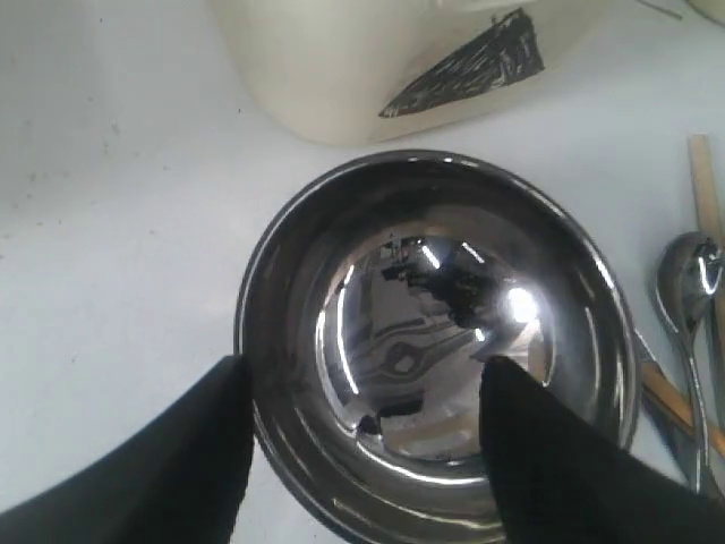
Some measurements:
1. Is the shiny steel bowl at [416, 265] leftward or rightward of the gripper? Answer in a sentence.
To line up with the shiny steel bowl at [416, 265], the gripper must shift right.
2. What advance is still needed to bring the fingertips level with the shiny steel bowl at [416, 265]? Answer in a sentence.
For the fingertips to be even with the shiny steel bowl at [416, 265], the arm must advance 65 millimetres.
